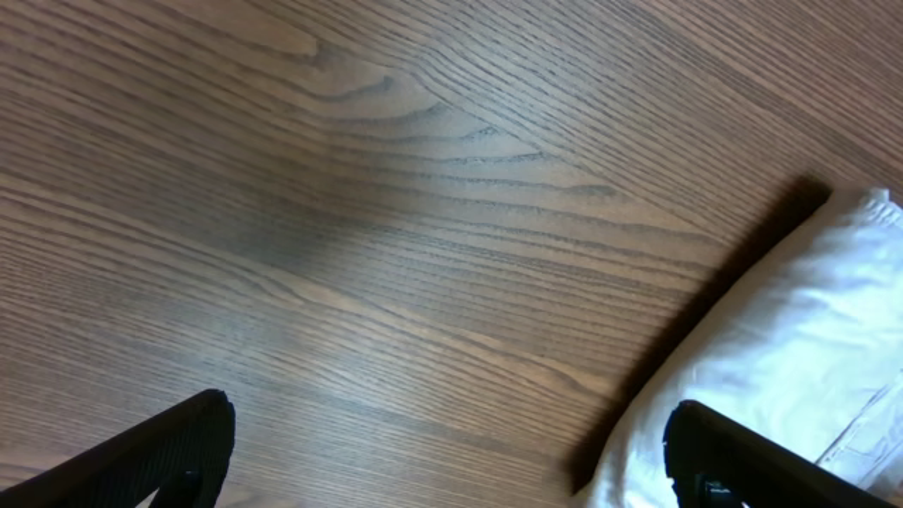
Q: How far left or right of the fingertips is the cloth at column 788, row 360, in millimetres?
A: Right by 219 millimetres
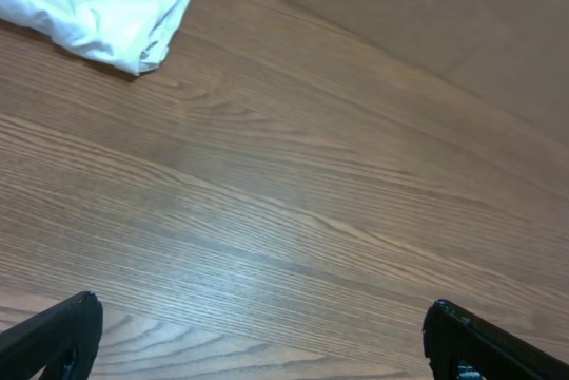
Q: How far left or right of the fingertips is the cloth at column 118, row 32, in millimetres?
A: Left by 166 millimetres
